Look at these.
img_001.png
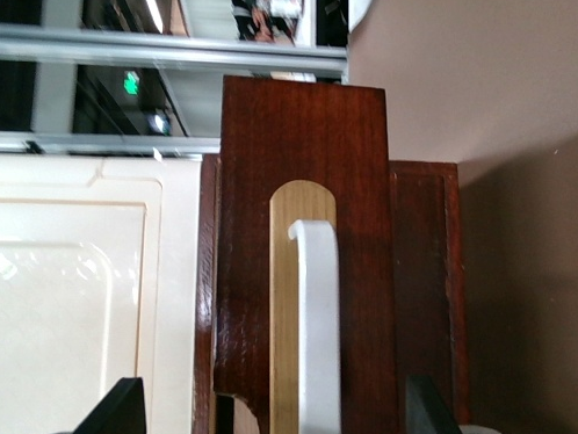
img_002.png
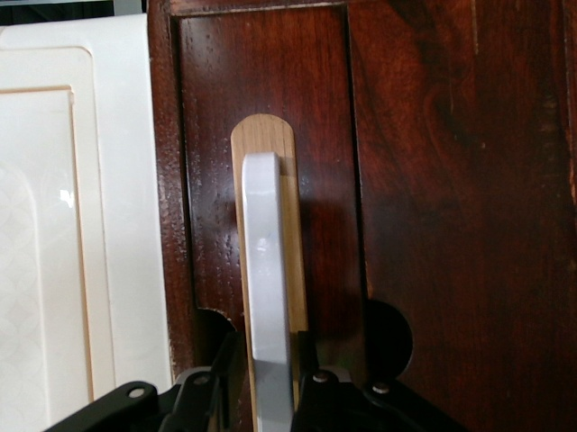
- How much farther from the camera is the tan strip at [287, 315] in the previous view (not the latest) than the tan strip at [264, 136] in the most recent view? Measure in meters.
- 0.028 metres
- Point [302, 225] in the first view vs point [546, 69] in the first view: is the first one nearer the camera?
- yes
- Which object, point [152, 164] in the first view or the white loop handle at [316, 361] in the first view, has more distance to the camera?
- point [152, 164] in the first view
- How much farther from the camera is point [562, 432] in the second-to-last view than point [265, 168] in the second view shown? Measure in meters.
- 0.096 metres
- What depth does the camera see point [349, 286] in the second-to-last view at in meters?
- 0.197 metres
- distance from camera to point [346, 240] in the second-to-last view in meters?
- 0.199 metres
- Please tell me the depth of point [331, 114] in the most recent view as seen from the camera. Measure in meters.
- 0.159 metres
